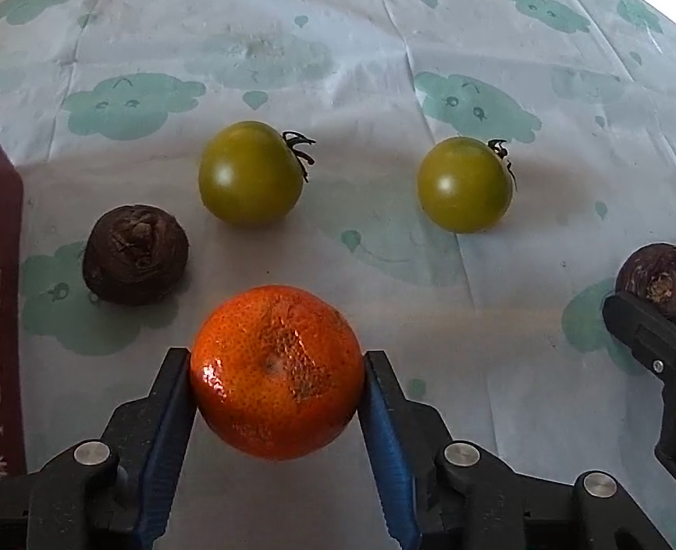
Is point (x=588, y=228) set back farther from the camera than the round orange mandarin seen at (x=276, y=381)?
yes
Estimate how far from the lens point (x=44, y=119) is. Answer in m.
0.183 metres
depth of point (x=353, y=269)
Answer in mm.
174 millimetres
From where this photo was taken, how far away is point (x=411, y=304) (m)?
0.172 metres
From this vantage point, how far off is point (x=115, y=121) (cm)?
18.7 centimetres
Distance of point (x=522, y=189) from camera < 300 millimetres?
yes
